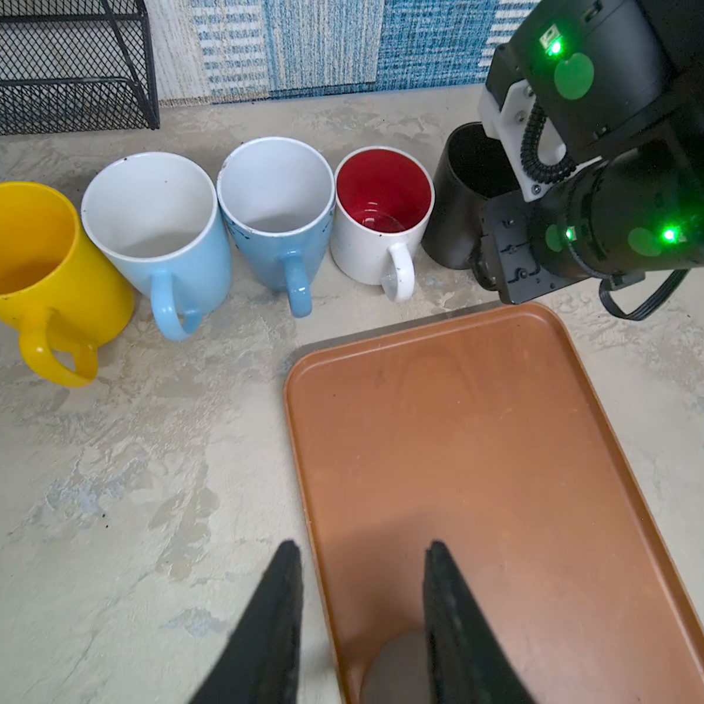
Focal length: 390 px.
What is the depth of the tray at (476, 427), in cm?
31.9
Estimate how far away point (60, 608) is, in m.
0.261
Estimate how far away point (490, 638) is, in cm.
6.1
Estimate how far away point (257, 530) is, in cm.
29.3
